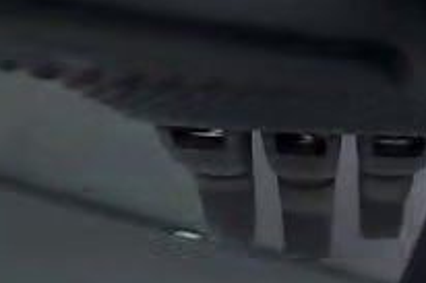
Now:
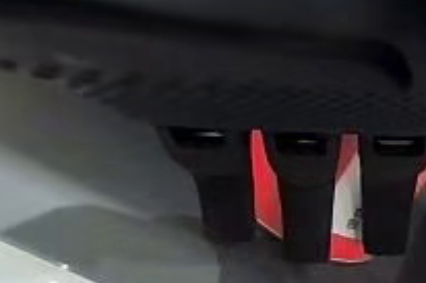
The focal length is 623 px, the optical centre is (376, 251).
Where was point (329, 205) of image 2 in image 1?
on the gripper
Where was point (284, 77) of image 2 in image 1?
on the gripper
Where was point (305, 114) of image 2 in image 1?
on the gripper
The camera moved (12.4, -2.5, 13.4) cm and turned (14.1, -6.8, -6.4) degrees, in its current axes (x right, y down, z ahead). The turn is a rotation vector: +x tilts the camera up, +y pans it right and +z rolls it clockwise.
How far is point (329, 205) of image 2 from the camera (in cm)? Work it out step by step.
In image 1: it moves with the camera, so can't triangulate
Depth by eye ~ 14.5 cm
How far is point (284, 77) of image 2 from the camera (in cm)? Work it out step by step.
In image 1: it moves with the camera, so can't triangulate
Depth by eye ~ 6.4 cm
